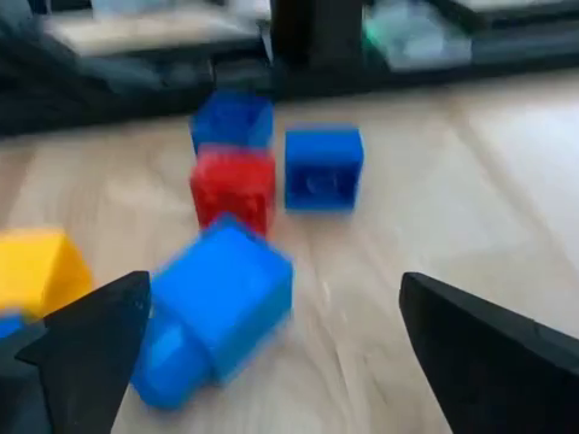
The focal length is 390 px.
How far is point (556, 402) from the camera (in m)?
0.060
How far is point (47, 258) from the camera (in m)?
0.132
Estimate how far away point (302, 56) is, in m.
0.223
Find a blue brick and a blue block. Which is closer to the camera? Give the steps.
Blue brick: pixel (232, 121), depth ≈ 18.9 cm
Blue block: pixel (221, 291), depth ≈ 11.7 cm
Depths: 11.7 < 18.9
Closer: blue block
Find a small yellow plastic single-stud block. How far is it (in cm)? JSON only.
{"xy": [17, 270], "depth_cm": 12.9}
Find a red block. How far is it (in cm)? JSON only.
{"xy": [232, 176], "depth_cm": 15.2}
